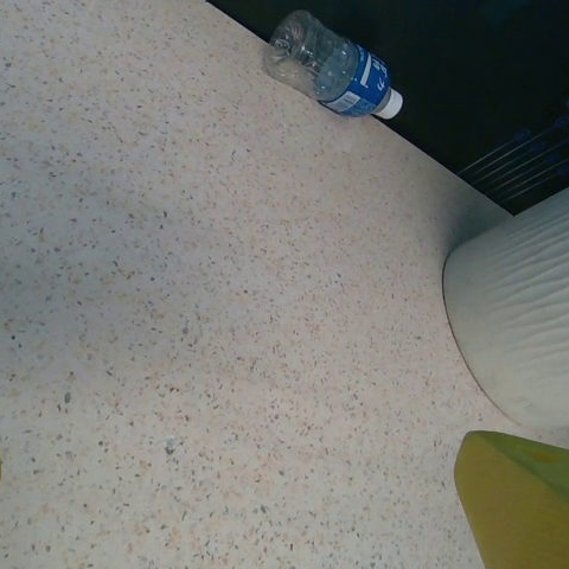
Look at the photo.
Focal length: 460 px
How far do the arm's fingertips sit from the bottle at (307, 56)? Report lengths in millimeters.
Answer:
approx 428 mm
